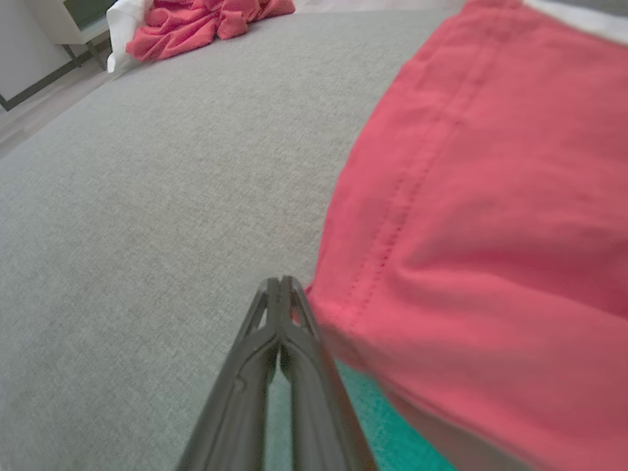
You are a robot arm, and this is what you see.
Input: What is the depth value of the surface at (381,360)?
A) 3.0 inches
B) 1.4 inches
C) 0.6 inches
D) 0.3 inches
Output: A
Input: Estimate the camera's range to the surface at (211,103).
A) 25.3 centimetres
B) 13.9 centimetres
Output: A
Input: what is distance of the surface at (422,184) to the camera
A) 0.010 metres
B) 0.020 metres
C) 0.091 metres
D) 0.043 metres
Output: C
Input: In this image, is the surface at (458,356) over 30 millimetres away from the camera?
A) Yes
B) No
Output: A
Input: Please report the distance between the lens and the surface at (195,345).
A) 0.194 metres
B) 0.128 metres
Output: B
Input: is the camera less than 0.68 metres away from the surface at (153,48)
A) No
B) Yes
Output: B
